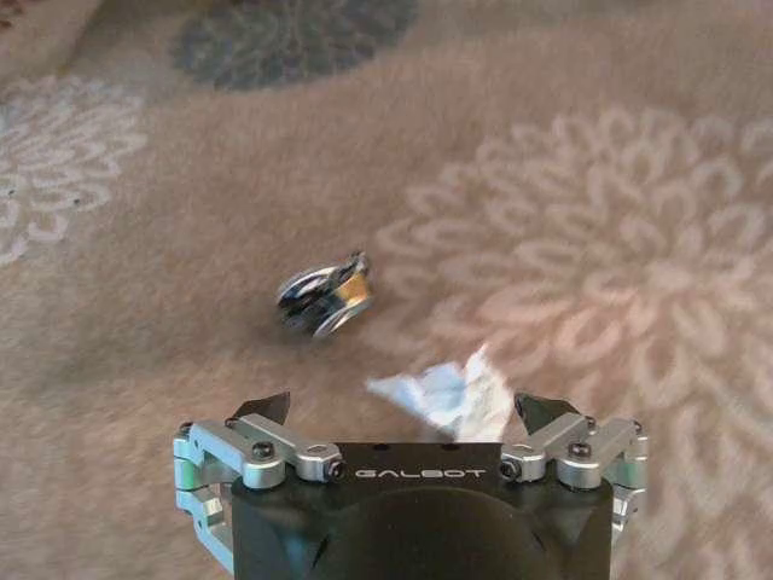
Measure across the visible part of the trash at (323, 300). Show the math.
Actual size ≈ 6.5 cm
Edge pixels: (282, 315), (368, 284)
Size in the image = √((368 - 282)² + (315 - 284)²) = 91 px
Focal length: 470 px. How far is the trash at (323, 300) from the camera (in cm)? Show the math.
Distance = focal length × actual size / size in the image = 470 × 6.5 / 91 = 33.6 cm
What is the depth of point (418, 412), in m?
0.312
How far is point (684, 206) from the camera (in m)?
0.391
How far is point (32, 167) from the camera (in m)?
0.554
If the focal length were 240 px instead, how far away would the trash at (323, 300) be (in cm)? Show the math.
Distance = focal length × actual size / size in the image = 240 × 6.5 / 91 = 17.1 cm
